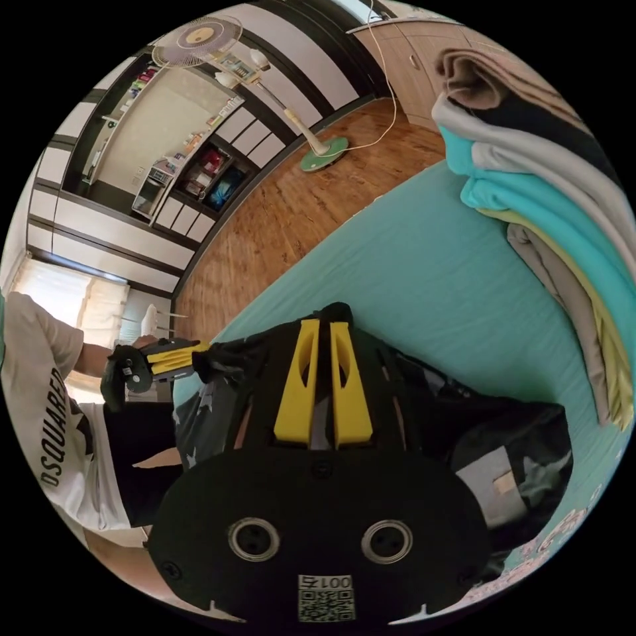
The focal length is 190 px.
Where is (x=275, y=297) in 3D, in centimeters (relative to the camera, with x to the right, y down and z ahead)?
(-7.0, -4.5, 28.3)

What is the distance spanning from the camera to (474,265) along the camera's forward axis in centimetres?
14.3

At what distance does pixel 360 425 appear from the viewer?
0.062 metres

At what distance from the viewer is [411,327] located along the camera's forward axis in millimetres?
170

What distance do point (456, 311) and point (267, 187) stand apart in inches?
87.92

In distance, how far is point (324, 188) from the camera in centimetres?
114.5

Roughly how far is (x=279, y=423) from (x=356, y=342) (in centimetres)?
5.7

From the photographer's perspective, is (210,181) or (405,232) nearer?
(405,232)

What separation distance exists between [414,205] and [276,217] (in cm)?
149.8

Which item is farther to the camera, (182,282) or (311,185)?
(182,282)

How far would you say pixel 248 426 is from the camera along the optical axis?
0.060m

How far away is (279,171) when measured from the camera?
5.341 ft

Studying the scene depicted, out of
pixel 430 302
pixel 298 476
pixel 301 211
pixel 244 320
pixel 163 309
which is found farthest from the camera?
pixel 163 309

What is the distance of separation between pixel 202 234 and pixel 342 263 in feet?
8.765

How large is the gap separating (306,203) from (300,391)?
4.865 ft

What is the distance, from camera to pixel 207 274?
6.603 feet

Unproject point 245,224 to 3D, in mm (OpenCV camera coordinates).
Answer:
(-781, -1054, 1686)

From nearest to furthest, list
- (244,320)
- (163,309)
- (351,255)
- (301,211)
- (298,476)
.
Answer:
(298,476), (351,255), (244,320), (301,211), (163,309)

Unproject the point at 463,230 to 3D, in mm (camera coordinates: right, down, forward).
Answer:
(158, -105, 152)

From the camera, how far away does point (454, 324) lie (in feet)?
0.484

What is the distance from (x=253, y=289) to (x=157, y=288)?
2415 millimetres

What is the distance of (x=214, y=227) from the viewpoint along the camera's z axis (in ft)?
6.635

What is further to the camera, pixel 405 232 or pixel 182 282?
pixel 182 282
